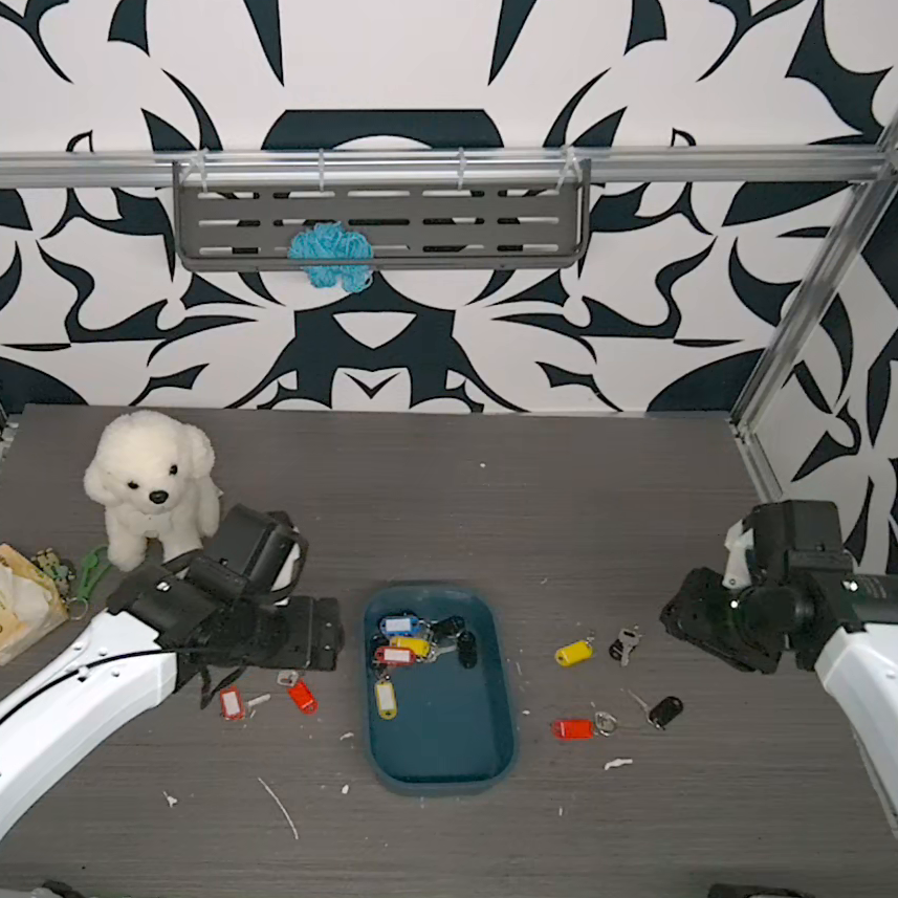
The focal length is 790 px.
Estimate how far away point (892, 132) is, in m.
0.919
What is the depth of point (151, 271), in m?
1.063
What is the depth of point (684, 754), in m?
0.913
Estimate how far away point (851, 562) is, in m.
0.626
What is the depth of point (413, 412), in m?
1.257
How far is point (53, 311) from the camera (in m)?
1.118
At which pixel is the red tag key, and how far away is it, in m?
(605, 725), 0.916 m
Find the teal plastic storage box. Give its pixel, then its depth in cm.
(458, 731), 90.0 cm
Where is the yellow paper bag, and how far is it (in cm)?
(5, 601), 95.9 cm
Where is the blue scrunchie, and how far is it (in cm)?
(323, 240), 92.0 cm
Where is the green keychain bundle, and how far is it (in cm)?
(74, 585), 102.7 cm
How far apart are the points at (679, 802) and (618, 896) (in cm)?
12.9
